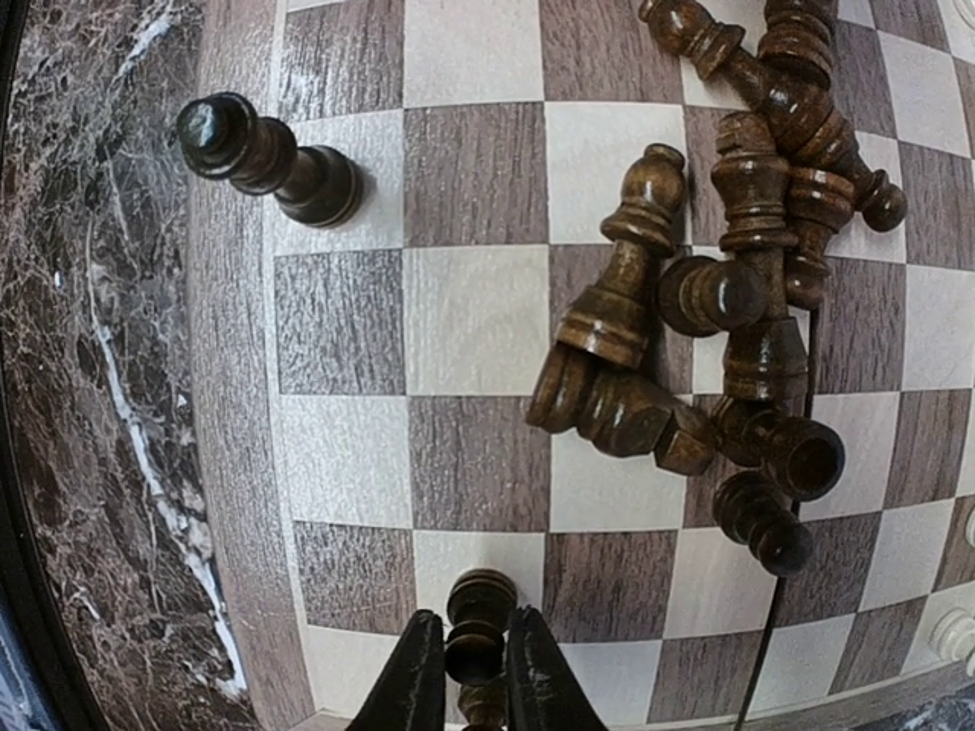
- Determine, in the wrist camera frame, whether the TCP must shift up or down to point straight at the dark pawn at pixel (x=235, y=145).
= up
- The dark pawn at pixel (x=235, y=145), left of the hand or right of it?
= left
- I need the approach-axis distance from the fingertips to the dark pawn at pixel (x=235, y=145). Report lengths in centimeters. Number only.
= 0.6
